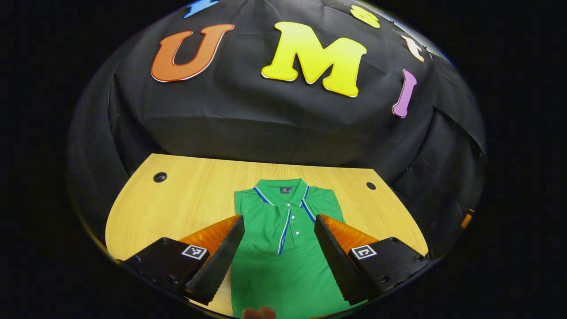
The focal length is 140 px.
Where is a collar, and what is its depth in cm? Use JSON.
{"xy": [270, 196], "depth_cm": 39.3}
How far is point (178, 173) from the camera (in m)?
0.384
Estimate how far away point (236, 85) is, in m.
0.350
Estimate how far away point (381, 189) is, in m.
0.520
